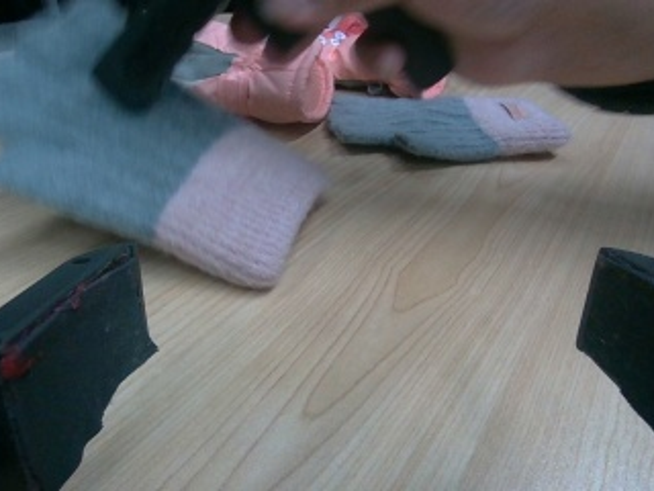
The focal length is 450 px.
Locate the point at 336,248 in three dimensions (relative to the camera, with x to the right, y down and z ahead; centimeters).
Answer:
(0.4, 0.1, 20.9)

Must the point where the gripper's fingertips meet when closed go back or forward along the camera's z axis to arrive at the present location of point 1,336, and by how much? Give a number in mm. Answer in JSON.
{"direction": "back", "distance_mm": 54}

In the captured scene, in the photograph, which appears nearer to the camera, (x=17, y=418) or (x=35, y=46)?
(x=17, y=418)

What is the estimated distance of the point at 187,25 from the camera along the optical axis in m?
0.164

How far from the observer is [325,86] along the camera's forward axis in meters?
0.314

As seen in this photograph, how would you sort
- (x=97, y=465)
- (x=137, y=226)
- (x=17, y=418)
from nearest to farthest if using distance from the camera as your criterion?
(x=17, y=418), (x=97, y=465), (x=137, y=226)

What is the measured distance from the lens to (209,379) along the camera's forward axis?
149 millimetres

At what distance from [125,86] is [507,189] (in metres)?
0.209

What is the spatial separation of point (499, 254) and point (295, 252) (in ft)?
0.319

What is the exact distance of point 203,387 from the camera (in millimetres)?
146

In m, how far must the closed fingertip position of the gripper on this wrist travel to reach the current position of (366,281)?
0.080

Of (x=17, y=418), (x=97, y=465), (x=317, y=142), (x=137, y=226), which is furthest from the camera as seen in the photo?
(x=317, y=142)

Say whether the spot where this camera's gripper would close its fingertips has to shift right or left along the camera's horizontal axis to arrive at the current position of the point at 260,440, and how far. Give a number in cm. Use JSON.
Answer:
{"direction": "left", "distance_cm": 2.8}

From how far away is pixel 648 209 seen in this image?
0.831 feet

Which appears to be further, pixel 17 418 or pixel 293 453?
pixel 293 453

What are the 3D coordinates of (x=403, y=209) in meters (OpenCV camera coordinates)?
(0.041, -0.019, 0.239)

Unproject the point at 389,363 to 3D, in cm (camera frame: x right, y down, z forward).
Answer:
(2.2, 4.2, 15.8)

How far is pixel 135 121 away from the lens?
0.187m

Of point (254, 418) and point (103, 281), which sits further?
point (254, 418)

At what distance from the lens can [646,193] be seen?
0.883 ft

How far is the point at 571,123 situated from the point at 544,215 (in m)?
0.158

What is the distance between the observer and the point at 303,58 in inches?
11.44

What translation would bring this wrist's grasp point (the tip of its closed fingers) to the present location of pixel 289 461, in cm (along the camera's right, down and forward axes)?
(-1.9, 5.5, 1.5)

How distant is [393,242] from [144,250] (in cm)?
11.6

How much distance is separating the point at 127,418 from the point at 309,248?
10.4cm

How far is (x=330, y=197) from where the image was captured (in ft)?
0.805

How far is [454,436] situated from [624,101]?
0.577 feet
